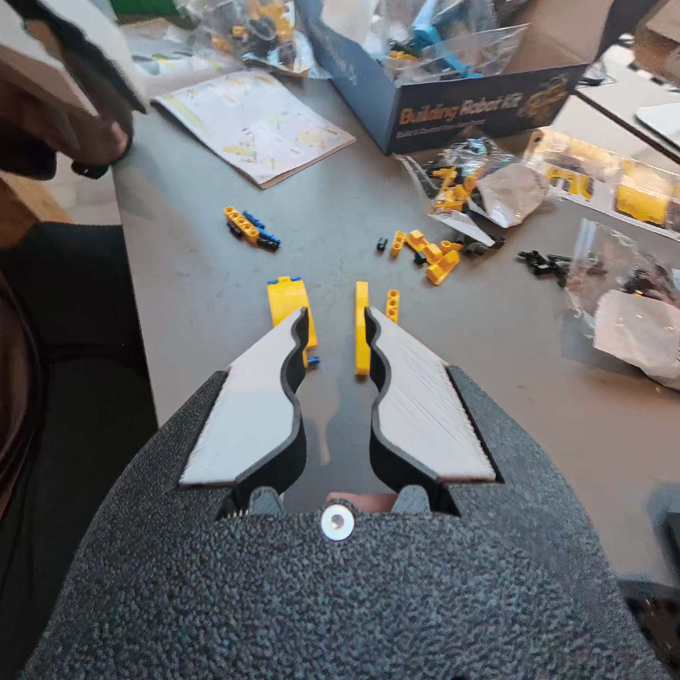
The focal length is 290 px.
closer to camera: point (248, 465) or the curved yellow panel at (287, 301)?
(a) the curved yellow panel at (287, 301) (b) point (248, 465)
(b) point (248, 465)
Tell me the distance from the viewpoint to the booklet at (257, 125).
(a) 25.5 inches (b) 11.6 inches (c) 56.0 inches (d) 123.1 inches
(b) 11.6 inches
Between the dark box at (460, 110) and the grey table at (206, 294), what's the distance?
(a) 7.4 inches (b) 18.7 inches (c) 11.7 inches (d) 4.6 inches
(c) 11.7 inches
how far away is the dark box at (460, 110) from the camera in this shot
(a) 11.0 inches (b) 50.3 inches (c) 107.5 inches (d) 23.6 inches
(a) 11.0 inches
